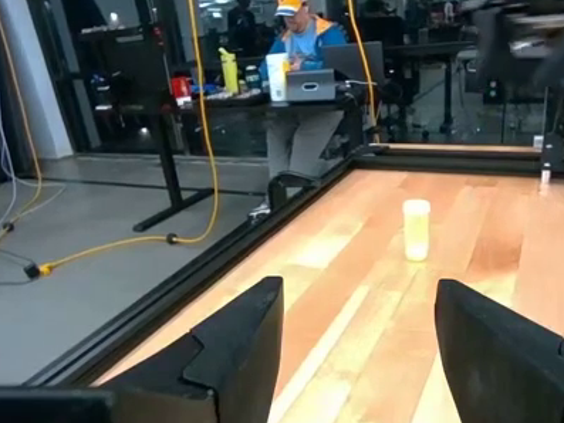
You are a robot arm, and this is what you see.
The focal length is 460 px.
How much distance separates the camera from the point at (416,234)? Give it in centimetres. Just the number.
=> 46.3
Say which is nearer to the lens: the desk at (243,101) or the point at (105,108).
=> desk at (243,101)
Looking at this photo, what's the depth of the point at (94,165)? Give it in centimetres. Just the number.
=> 476.1
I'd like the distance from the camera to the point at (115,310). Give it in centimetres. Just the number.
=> 215.4
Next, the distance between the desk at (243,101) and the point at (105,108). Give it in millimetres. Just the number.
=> 1005
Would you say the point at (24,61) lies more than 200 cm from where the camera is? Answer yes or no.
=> Yes
